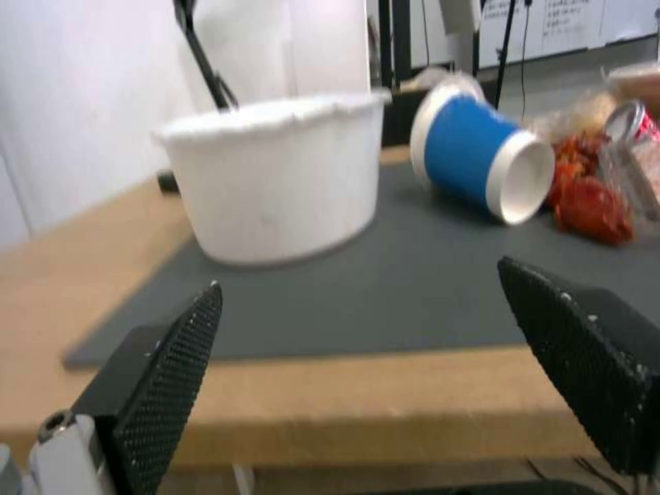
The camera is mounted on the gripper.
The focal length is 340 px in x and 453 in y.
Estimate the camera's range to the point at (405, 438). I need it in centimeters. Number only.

14.7

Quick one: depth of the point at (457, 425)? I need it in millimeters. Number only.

143

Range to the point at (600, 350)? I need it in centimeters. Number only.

7.5

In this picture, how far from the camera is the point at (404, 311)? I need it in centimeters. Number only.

20.6

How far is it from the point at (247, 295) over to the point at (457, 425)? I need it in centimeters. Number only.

15.7

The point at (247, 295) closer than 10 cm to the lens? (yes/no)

No

